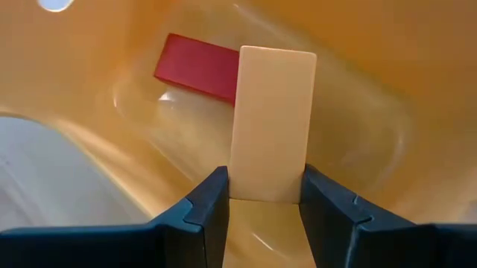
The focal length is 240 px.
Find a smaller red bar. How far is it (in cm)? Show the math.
Location: (197, 64)
Endpoints: (193, 90), (209, 44)
Span in the image = √((209 - 193)² + (90 - 44)²) = 49 px
True span ≈ 3.1 cm
Distance from the camera = focal length · true span / span in the image = 240 · 3.1 / 49 = 15.2 cm
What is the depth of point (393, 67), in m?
0.13
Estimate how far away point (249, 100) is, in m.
0.10
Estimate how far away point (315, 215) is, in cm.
8.2
